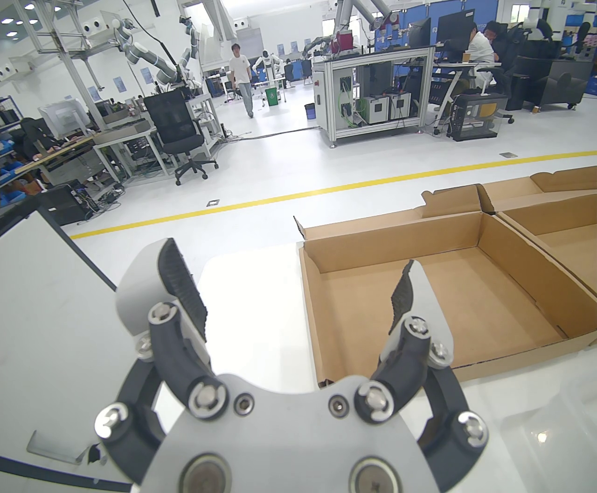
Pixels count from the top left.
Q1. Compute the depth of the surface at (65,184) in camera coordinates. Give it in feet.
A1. Roughly 8.1 ft from the viewpoint.

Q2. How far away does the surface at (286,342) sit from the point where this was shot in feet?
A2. That's 1.1 ft.

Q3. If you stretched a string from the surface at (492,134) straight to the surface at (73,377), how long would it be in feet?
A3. 12.1 ft

